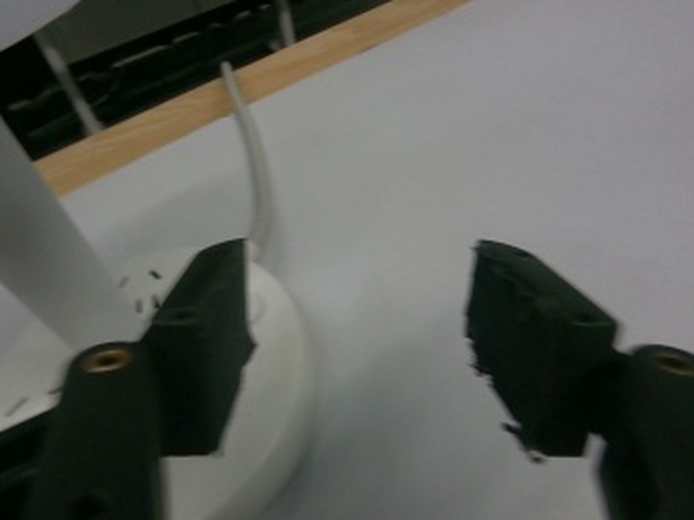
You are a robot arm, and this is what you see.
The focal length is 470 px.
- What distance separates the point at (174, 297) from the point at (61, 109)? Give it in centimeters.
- 177.5 cm.
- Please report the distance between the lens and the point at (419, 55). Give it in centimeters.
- 34.4 cm.
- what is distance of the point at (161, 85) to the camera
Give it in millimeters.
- 1758 mm.
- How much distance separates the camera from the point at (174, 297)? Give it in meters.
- 0.081 m.
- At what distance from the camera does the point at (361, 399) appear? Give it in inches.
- 6.9 in.
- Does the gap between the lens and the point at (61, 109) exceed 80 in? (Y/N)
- N.
